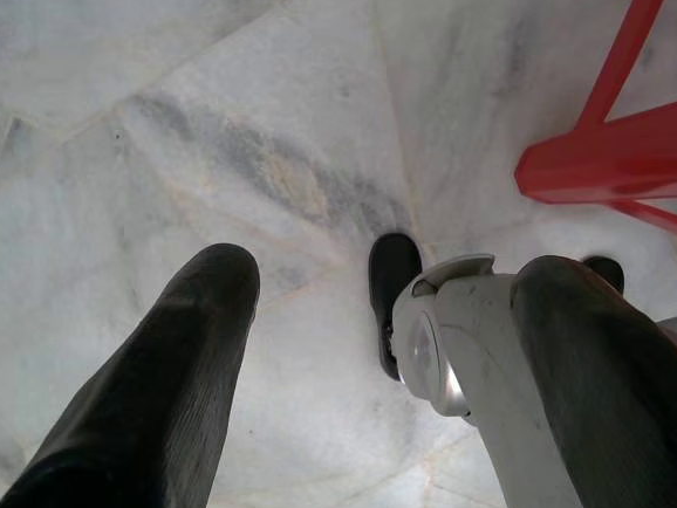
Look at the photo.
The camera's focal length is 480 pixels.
depth of the spot at (22,183): 61cm.
measured depth of the spot at (384,14): 57cm.
farther item, the spot at (295,499) vs the spot at (130,349): The spot at (295,499).
